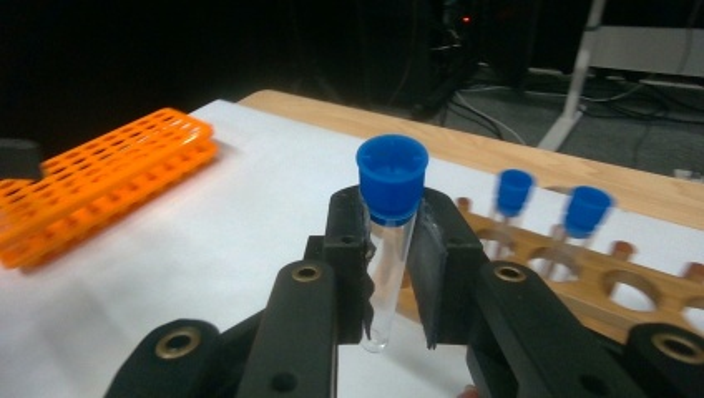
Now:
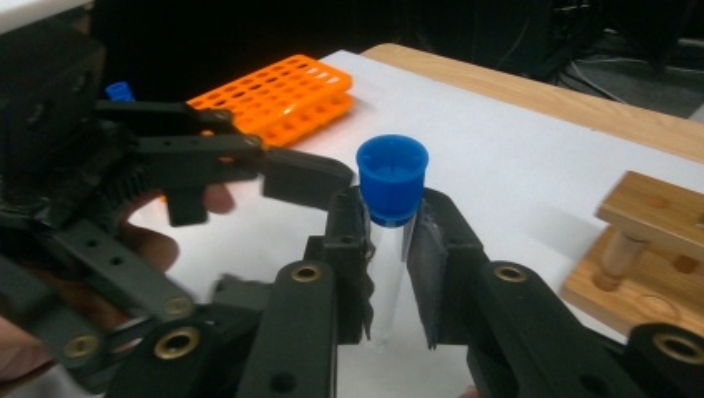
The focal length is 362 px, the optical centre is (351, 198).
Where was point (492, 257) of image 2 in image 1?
hidden
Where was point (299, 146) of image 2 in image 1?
[165, 195]
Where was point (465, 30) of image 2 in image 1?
[358, 70]
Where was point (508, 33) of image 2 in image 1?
[396, 71]
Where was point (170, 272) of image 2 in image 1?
[11, 340]
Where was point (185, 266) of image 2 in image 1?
[30, 330]
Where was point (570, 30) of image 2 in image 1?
[449, 65]
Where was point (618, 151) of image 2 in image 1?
[435, 170]
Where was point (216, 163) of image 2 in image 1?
moved
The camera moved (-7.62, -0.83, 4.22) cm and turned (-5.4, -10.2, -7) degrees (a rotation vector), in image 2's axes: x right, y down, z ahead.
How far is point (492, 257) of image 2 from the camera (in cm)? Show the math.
In image 1: hidden, so can't triangulate
Depth by eye ≈ 26.2 cm
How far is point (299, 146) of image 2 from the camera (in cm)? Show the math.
In image 1: (165, 195)
Lens distortion: small
With the camera's turn undone = (165, 195) rotated by (5.4, 10.2, 7) degrees = (243, 145)
Shift in x = 243 - 299 = -56 px
Pixels from centre = 243 - 351 = -108 px
Depth = (focal length · move right - pixels from centre · move ahead) / shift = (362 · (-7.62) - (-108) · 4.22) / (-56) = (-2758.44 - (-455.76)) / (-56) = -2302.68 / (-56) = 41.1 cm
